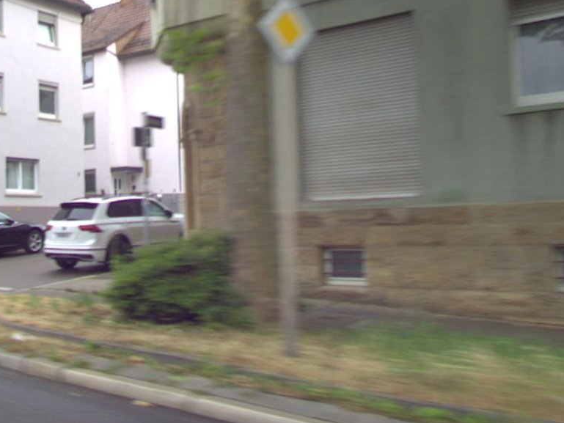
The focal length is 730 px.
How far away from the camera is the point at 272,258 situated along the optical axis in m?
6.59

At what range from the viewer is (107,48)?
1359 inches

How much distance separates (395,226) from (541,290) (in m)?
2.04

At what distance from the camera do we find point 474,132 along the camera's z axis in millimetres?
10940

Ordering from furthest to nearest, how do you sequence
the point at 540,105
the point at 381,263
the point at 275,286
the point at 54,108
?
the point at 54,108 > the point at 381,263 > the point at 540,105 > the point at 275,286

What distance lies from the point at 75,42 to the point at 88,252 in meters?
15.6

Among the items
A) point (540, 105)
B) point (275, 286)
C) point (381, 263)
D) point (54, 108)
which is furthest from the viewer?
point (54, 108)

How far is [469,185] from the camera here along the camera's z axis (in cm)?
1098

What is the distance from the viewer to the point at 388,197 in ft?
38.3

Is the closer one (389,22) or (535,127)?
(535,127)

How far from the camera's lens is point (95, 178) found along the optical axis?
1368 inches

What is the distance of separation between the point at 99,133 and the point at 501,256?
27046 mm

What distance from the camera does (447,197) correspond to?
11.1m

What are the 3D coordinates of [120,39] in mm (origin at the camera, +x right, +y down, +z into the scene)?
(-7967, -8315, 35494)

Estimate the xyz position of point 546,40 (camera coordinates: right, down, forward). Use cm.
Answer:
(353, -230, 1101)

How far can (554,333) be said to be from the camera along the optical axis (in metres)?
10.1

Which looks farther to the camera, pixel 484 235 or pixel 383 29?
pixel 383 29

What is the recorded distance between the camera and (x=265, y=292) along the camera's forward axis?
6526 mm

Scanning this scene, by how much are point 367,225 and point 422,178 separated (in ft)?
3.40

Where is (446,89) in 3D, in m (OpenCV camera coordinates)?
(2.25, -1.70, 11.09)

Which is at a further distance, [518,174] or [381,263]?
[381,263]

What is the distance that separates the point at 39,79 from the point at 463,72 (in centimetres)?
1966

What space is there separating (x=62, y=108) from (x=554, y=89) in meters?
20.8
